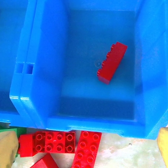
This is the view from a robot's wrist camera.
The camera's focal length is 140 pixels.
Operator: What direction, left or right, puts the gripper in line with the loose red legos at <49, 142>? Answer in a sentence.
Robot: To grasp the loose red legos at <49, 142>, the jaws have to slide left.
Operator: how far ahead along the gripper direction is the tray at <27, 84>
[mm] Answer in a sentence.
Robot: The forward offset of the tray at <27, 84> from the gripper's fingertips along the tool axis is 61 mm.
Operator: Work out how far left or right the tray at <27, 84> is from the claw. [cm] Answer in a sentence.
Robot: The sideways correction needed to align the end effector with the tray at <27, 84> is 6.1 cm to the left.
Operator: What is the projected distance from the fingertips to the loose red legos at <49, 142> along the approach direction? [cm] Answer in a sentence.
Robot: Counting only the direction the gripper points, the loose red legos at <49, 142> is ahead of the jaw tips by 8.9 cm.
